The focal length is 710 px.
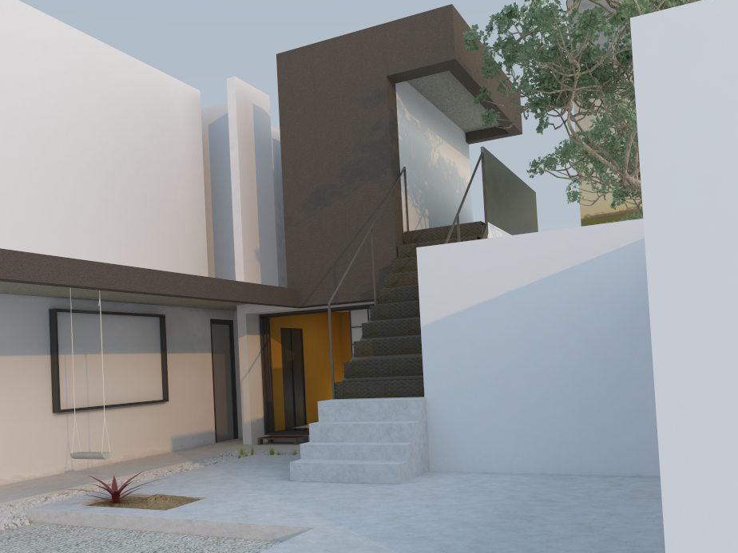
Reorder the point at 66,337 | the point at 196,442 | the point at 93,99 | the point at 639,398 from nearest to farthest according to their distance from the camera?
the point at 639,398 < the point at 66,337 < the point at 93,99 < the point at 196,442

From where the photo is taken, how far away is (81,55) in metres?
9.69

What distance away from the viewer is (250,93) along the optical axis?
38.7 feet

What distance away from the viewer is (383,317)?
8546 mm

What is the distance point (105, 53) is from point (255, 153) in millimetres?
2658

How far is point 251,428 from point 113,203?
388 cm

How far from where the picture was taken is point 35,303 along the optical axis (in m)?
8.52

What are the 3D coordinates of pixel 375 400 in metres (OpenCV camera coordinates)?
(0.07, 1.25, 7.03)

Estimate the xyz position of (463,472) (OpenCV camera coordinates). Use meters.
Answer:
(0.92, 1.90, 6.73)

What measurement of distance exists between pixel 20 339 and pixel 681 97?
7.90m

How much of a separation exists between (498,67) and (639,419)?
4940mm

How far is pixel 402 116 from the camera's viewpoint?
33.8 feet

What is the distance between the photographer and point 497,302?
6748 mm

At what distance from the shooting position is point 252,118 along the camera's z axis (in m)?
11.8

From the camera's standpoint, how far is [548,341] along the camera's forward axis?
6.50 m

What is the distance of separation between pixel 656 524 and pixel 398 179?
21.1 ft

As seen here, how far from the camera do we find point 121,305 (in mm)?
9766

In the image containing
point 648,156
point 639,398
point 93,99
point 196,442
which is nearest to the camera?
point 648,156

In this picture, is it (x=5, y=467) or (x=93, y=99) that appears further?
(x=93, y=99)

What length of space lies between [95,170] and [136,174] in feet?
2.57

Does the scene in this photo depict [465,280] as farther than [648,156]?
Yes

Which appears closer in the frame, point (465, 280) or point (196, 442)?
point (465, 280)

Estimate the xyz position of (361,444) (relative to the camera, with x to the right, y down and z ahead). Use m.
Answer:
(-0.07, 1.61, 6.67)
